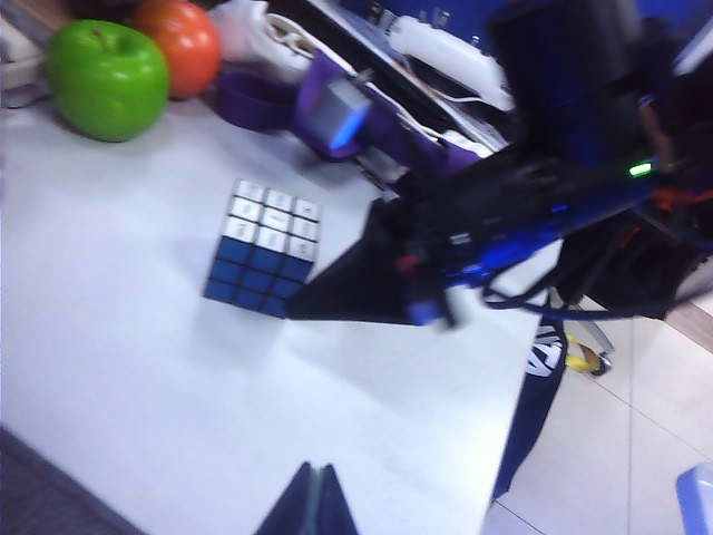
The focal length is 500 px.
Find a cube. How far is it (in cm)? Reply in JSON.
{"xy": [265, 251], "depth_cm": 28.9}
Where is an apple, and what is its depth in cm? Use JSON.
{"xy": [107, 71], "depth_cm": 33.0}
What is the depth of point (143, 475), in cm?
23.8
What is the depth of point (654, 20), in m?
0.21
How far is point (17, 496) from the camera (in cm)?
19.6
